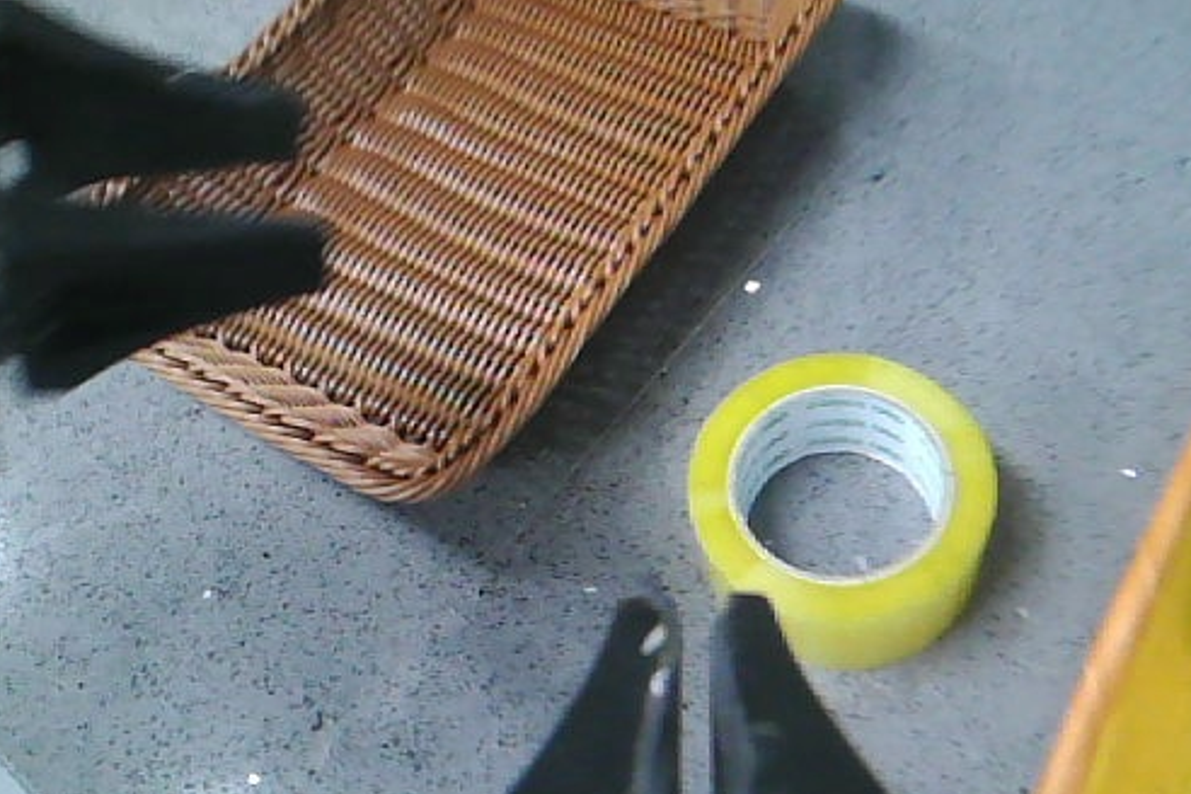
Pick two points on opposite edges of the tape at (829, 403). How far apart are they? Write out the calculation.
True size ~ 11.4 cm
Edges: (728, 400), (965, 602)
Size in the image = sqrt((965 - 728)**2 + (602 - 400)**2) = 311 px
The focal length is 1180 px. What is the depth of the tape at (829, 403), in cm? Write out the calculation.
Depth = focal length * true size / size in the image = 1180 * 11.4 / 311 = 43.3 cm
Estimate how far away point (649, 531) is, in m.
0.480
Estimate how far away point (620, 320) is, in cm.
53.7
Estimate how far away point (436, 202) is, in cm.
57.1
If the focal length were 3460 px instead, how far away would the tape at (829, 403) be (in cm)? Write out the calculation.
Depth = focal length * true size / size in the image = 3460 * 11.4 / 311 = 126.8 cm
